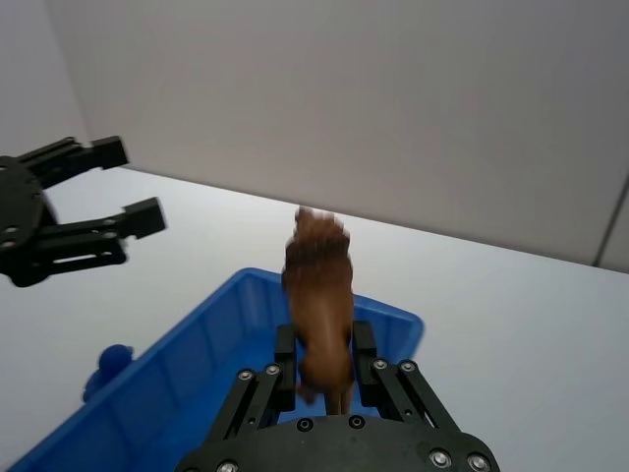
The actual distance between the spot at pixel [16, 64] and the brown doll @ [320, 286] is close to 801 mm.
The actual distance between the box @ [215, 334] and the spot at pixel [258, 251] is close to 201 mm.
The actual distance between the spot at pixel [574, 338] and the spot at pixel [525, 157] is close to 209 mm.
The actual distance between the spot at pixel [507, 309] and the spot at pixel [221, 309] is close to 300 mm.
The distance from the camera to the box @ [215, 334] is 346 mm.
Between the spot at pixel [16, 64] and the brown doll @ [320, 286], the one closer to the camera is the brown doll @ [320, 286].
